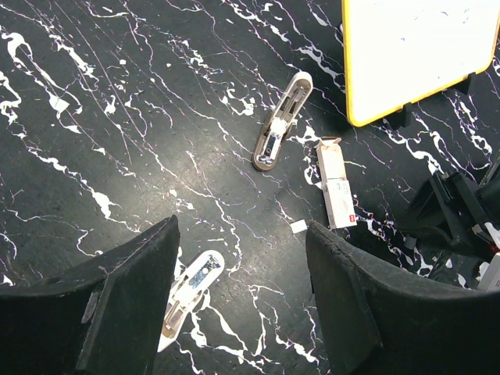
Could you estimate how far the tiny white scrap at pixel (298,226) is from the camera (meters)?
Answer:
Roughly 0.353 meters.
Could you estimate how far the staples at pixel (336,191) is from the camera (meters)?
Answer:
Roughly 0.355 meters.
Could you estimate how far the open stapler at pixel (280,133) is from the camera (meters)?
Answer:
Roughly 0.348 meters.
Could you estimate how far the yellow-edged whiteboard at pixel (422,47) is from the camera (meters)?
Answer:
Roughly 0.380 meters.
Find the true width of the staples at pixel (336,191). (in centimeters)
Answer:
Roughly 3.2 centimeters.
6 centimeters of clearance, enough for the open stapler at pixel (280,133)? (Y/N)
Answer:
Y.
